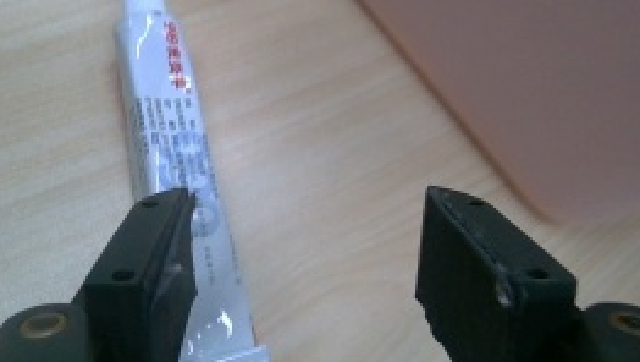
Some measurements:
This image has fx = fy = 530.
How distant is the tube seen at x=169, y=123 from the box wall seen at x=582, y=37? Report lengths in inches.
Roughly 4.6 in in a straight line.
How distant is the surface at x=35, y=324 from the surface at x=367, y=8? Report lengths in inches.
Roughly 7.4 in in a straight line.
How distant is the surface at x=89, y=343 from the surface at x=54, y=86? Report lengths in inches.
Roughly 4.7 in in a straight line.
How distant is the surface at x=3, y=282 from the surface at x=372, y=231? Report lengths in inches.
Roughly 4.4 in in a straight line.
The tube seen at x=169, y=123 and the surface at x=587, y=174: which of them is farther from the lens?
It's the surface at x=587, y=174.
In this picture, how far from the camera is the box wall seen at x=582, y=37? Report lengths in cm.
It's about 15.6 cm away.
